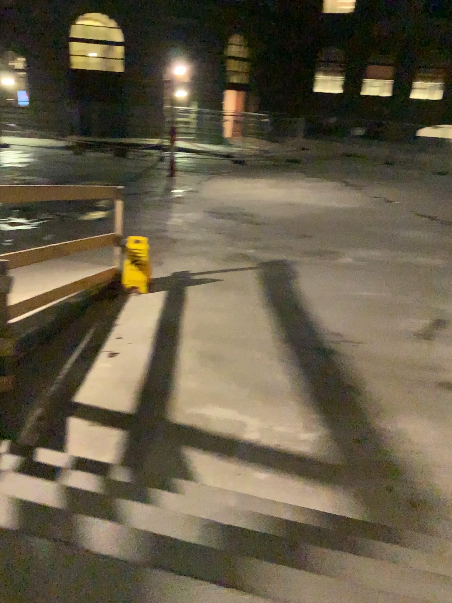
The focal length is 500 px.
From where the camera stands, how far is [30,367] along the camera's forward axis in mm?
4125

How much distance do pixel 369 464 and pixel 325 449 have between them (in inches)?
12.0

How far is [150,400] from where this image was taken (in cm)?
388

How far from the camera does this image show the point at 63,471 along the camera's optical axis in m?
2.59

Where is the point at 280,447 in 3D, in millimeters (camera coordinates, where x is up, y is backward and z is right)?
(-1051, -3439, 379)

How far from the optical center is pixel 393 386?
425 cm

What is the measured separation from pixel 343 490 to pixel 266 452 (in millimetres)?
570

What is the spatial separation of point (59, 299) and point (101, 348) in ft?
2.20

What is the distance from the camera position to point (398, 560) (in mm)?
2074

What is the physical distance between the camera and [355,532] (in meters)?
2.43

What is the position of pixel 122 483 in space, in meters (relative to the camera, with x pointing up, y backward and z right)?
(-0.96, -2.56, -0.53)

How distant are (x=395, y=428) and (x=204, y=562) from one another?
2.35 m

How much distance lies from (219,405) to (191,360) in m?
0.71

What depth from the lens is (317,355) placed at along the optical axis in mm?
4684

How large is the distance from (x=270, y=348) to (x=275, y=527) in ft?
8.38

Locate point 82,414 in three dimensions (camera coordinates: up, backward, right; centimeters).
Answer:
(-87, -362, -104)

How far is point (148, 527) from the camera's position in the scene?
6.52ft

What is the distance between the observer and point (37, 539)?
5.59 ft
